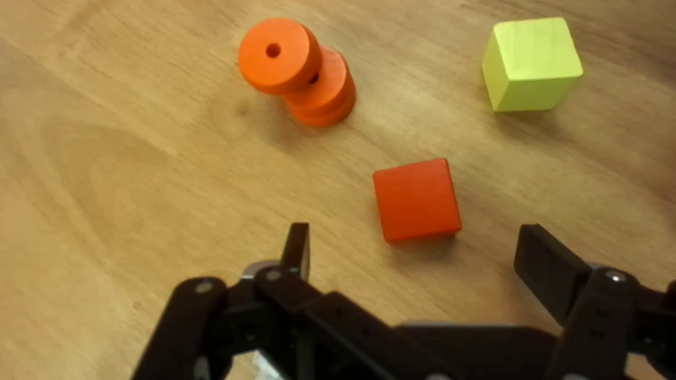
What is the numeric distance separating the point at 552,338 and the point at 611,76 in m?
0.154

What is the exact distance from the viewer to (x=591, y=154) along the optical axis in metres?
0.182

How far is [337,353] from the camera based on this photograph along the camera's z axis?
0.274 feet

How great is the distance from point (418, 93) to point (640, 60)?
10.5 cm

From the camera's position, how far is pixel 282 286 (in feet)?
0.359

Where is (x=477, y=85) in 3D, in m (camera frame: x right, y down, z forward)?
(0.071, -0.055, 0.199)

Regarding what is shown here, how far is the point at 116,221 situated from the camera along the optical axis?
0.739 ft

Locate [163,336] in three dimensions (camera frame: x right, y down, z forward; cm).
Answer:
(-4.0, 3.3, 8.9)

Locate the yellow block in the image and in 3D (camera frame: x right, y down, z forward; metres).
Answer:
[533, 64], at (0.081, -0.053, 0.161)

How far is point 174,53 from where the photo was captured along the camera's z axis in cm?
24.0

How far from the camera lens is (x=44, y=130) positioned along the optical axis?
249 mm

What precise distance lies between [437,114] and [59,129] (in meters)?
0.233

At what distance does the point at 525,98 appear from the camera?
0.177 meters

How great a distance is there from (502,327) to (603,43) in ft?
0.552

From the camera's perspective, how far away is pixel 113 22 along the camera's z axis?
0.254 meters

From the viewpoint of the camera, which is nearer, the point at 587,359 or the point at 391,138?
the point at 587,359

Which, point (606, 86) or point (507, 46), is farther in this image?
point (606, 86)

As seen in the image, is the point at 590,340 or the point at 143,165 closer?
the point at 590,340
